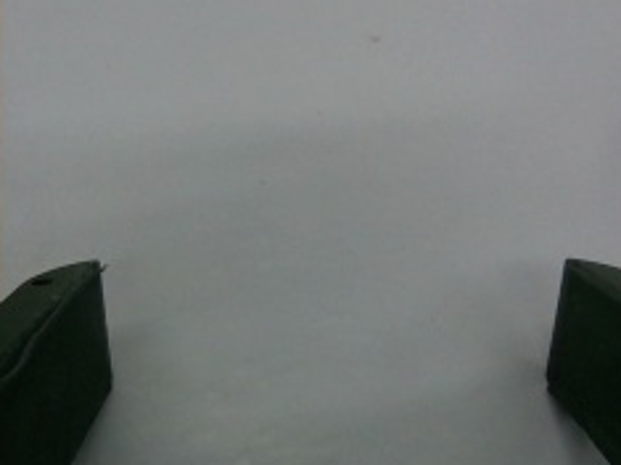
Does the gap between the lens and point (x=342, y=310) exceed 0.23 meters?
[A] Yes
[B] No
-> [B] No
